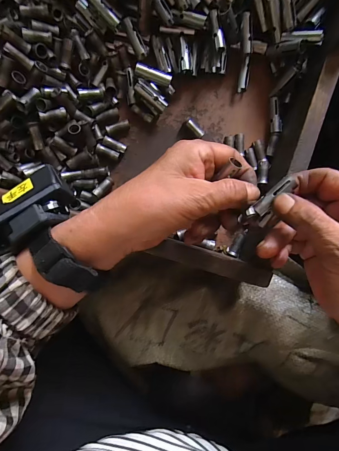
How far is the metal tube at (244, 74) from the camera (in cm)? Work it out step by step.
Edge pixels: (247, 54), (240, 93)
Actual span ≈ 4.1 cm
Span in pixels = √((247 - 240)² + (93 - 54)²) = 40 px
Focal length ≈ 290 px
Depth = focal length · actual span / span in pixels = 290 · 4.1 / 40 = 29.7 cm
